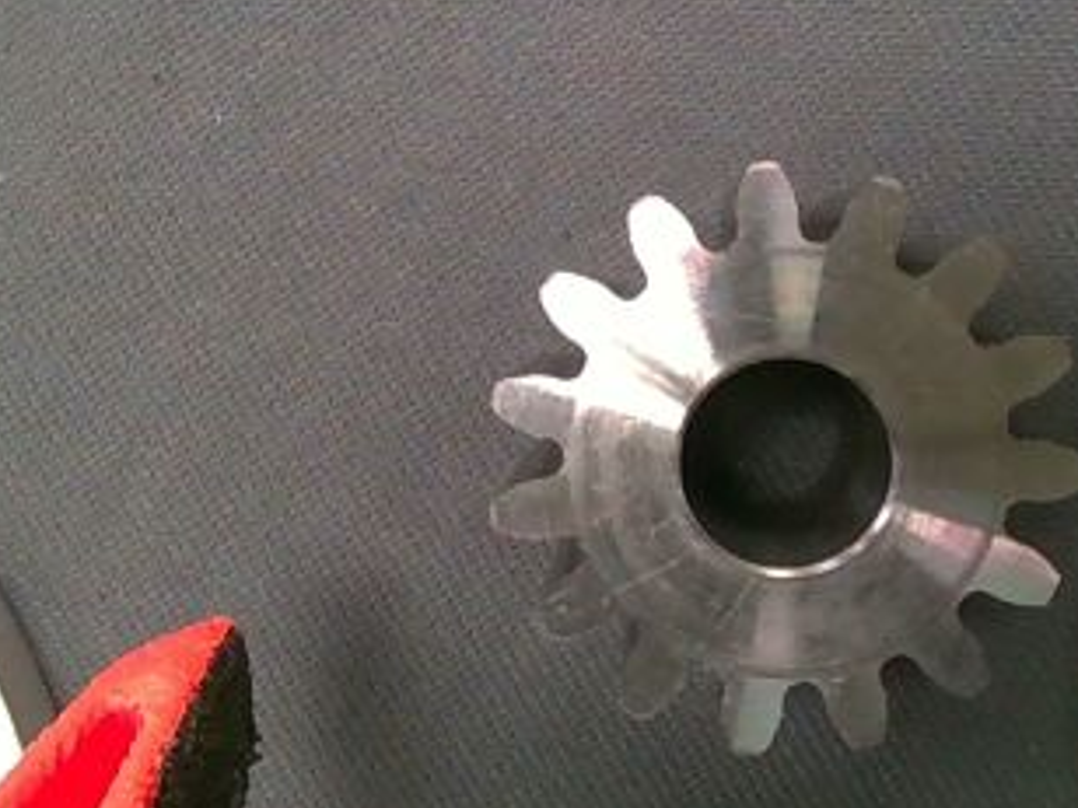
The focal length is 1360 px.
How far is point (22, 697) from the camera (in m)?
0.12
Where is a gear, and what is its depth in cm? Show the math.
Position in the image: (754, 568)
Edges: (791, 187), (791, 687)
Size in the image = 687 - 187 = 500 px
Physical size ≈ 3.6 cm
Depth = focal length · physical size / size in the image = 1360 · 3.6 / 500 = 9.8 cm
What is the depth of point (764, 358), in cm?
9.7
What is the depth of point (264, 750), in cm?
12.3
